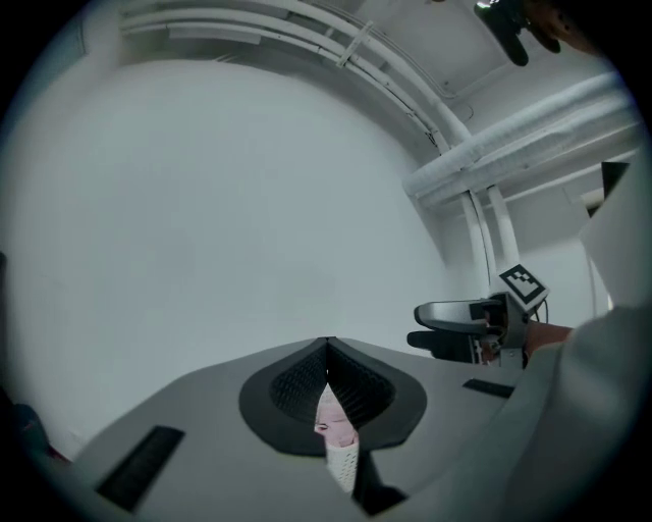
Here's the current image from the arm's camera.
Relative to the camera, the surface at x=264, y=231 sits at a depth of 46.3 centimetres.
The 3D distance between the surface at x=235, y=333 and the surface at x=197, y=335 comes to 11.1 centimetres.
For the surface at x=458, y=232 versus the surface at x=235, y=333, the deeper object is the surface at x=458, y=232.
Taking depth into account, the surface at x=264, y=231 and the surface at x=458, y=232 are 132.3 centimetres apart.
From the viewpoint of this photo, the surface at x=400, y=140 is 112.1 centimetres away.
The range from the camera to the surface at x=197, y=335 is 32.3 centimetres.
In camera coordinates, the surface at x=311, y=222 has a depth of 54.5 centimetres.
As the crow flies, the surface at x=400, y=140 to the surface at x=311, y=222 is 136.5 centimetres.
